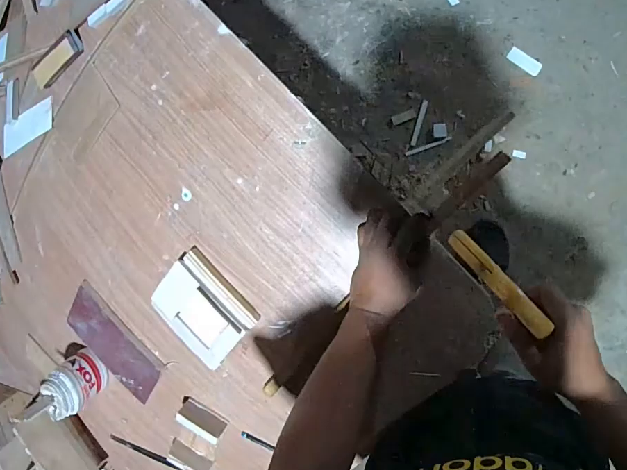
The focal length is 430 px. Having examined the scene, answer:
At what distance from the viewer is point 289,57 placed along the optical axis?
1.318 meters

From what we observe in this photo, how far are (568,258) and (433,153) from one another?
1.875ft

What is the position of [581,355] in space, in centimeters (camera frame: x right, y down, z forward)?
(23.4, 10.7, 31.4)

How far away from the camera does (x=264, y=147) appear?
0.584m

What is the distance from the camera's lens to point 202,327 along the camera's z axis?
1.937 feet

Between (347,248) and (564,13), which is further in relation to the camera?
(564,13)

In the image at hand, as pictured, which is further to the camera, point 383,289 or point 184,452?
point 184,452

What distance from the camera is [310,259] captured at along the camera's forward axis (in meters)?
0.590

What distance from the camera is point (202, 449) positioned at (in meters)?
0.670

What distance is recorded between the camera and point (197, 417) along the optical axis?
2.087 ft

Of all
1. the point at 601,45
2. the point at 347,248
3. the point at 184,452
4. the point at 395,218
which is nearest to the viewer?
the point at 395,218

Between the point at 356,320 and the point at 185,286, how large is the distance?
25.4 centimetres

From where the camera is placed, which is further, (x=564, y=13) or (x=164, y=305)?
(x=564, y=13)

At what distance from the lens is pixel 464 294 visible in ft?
1.826

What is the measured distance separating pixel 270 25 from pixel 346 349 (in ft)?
3.953

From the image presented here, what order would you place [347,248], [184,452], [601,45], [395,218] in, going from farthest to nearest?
1. [601,45]
2. [184,452]
3. [347,248]
4. [395,218]

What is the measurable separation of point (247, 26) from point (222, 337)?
1.132 metres

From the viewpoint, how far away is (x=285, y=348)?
624 millimetres

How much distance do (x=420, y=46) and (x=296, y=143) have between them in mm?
867

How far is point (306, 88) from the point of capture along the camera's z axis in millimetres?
1333

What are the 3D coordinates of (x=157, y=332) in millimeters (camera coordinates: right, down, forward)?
(-267, 143, 661)

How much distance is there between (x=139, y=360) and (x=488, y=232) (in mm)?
1055

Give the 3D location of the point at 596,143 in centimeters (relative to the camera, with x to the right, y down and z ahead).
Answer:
(87.4, -32.9, 113.5)
